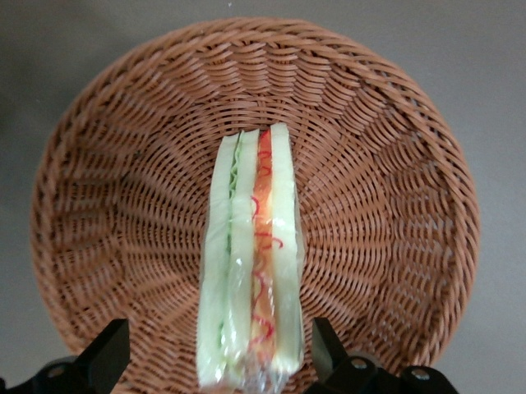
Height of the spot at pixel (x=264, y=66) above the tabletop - 1.7 inches
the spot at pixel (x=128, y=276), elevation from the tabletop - 0.7 inches
